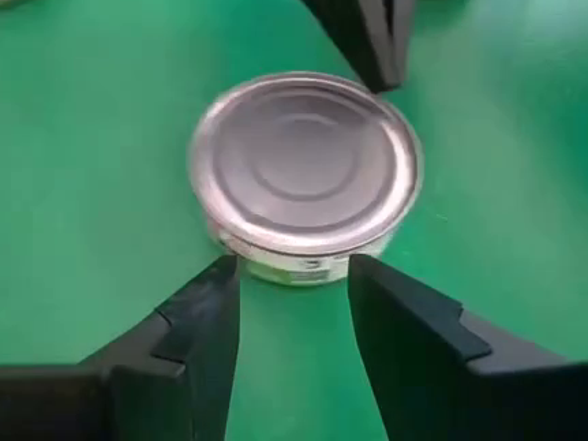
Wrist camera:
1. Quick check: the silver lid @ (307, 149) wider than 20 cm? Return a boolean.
False
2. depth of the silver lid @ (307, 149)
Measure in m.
The camera is 0.165 m from the silver lid @ (307, 149).
